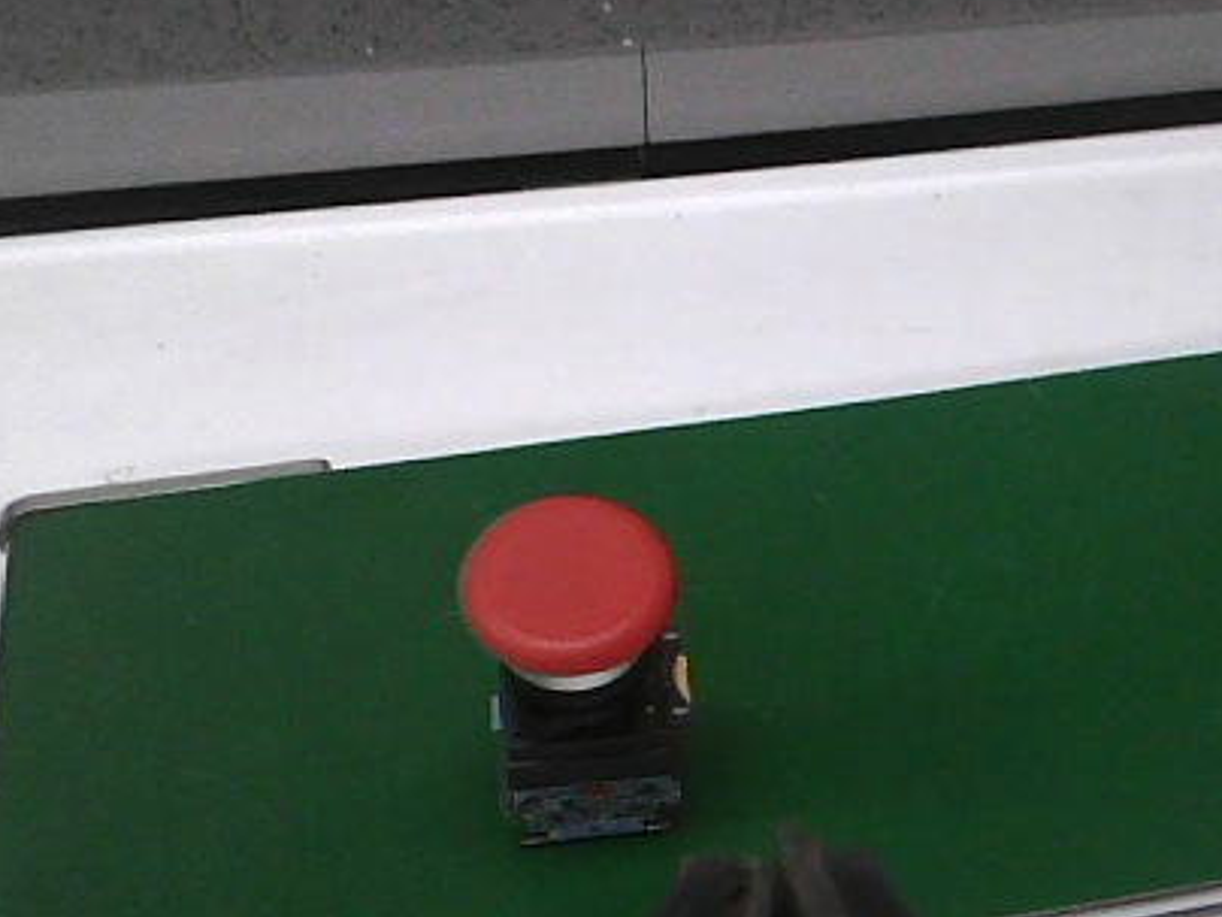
### What's the red button's width (metres)? Round it. Tell me briefly.
Best guess: 0.04 metres.

### Estimate how far from the lens the white counter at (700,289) is. In metres, please. Round it. Answer in a sentence.
It's 0.51 metres away.

